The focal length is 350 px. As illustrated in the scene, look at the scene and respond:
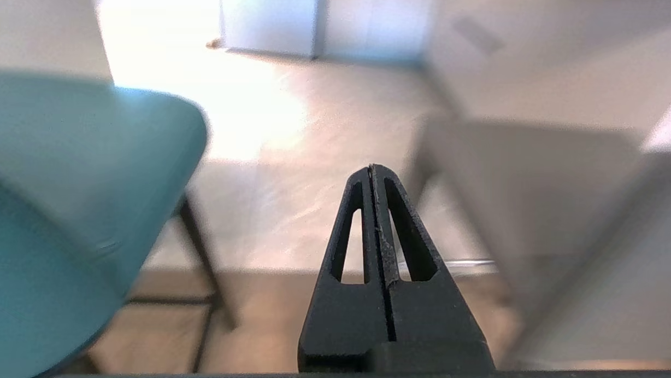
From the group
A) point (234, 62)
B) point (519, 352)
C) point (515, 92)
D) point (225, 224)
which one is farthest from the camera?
point (234, 62)

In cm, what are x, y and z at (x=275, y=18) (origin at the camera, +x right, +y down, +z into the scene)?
(-36.9, -105.2, 218.5)

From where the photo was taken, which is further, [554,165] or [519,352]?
[554,165]

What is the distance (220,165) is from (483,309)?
103.6cm

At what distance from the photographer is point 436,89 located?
2.237 meters

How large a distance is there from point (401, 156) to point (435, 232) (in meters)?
0.464

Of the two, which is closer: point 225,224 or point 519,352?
point 519,352

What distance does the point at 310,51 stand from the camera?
2.320 metres

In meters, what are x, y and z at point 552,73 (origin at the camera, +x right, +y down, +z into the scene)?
(0.742, -0.396, 1.183)

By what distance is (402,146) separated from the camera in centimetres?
164.1

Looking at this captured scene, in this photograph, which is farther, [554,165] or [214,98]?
[214,98]

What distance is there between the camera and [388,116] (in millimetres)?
1866

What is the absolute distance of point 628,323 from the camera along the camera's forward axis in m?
0.273

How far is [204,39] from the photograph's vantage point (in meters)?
2.427

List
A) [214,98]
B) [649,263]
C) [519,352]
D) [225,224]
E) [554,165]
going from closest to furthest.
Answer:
1. [649,263]
2. [519,352]
3. [554,165]
4. [225,224]
5. [214,98]

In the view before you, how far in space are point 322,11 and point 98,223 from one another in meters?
2.218

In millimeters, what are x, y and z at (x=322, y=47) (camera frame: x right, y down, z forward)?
(-84, -932, 2332)

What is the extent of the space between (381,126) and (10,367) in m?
1.654

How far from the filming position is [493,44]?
1584mm

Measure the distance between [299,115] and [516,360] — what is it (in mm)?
1552

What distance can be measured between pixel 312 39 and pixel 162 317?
1.918 metres

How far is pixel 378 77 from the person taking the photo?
7.437 feet

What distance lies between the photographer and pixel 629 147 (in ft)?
1.947
